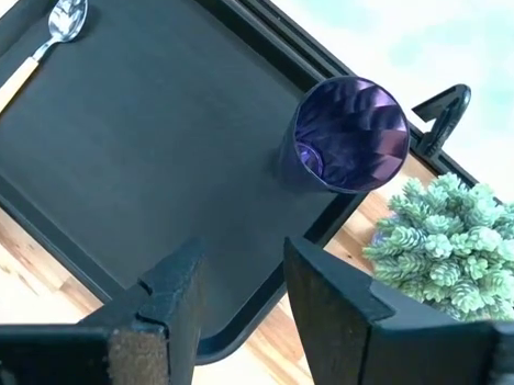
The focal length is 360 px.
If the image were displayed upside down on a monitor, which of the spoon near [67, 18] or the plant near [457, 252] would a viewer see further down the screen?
the spoon
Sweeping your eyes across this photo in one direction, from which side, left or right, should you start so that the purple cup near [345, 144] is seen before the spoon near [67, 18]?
right
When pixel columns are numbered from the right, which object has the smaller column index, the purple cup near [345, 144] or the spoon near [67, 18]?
the purple cup
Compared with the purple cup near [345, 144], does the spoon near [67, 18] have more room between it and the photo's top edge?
no
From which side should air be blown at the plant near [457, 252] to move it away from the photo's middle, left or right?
left
